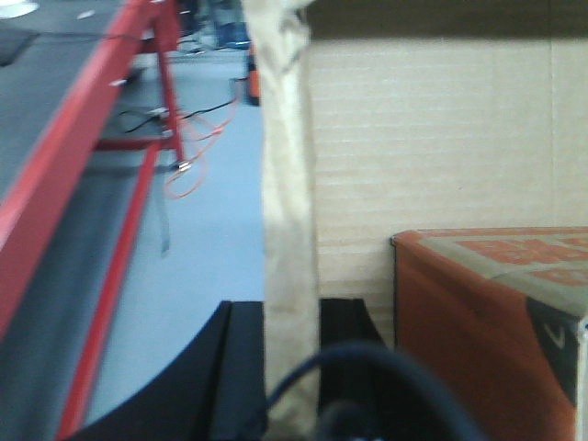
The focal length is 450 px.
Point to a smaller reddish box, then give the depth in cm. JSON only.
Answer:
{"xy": [477, 322], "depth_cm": 19.1}

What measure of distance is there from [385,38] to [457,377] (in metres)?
0.18

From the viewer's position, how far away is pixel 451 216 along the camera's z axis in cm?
26.3

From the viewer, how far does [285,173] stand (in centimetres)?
8.7

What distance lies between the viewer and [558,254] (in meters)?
0.21

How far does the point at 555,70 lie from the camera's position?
264mm

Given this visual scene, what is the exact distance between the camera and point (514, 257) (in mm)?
204

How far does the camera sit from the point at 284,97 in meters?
0.09

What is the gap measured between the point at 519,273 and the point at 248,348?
0.13m

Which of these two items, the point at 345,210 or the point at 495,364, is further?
the point at 345,210

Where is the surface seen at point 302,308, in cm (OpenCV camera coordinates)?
(0.4, 2.0, 8.3)

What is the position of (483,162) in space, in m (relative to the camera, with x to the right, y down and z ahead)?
(0.115, -0.021, 0.262)

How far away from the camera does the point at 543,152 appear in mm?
264

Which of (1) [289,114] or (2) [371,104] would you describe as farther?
(2) [371,104]

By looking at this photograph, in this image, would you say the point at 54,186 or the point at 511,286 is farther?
the point at 54,186

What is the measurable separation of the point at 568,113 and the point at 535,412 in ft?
0.58

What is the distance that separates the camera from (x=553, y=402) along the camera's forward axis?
0.16 meters

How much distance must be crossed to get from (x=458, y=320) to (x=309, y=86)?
13.7cm
